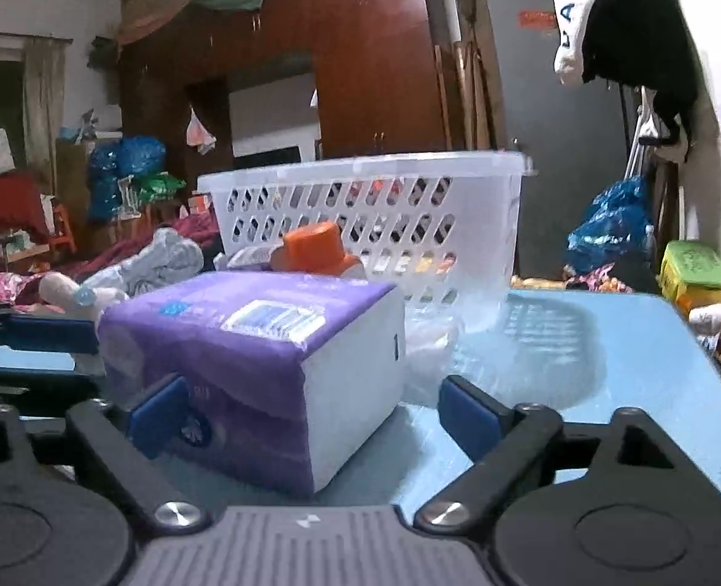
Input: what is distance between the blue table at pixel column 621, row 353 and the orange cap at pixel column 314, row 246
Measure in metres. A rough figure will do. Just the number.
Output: 0.2
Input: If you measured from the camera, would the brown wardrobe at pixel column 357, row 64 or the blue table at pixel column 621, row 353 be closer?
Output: blue table
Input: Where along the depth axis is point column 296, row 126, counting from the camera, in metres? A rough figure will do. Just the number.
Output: 3.3
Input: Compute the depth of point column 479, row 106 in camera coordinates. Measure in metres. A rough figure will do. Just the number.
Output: 2.6
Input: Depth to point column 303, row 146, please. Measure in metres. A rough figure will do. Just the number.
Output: 3.3
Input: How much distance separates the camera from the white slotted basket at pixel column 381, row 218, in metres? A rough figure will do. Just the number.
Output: 0.3
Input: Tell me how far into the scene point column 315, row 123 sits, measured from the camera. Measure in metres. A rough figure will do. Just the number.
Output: 3.2
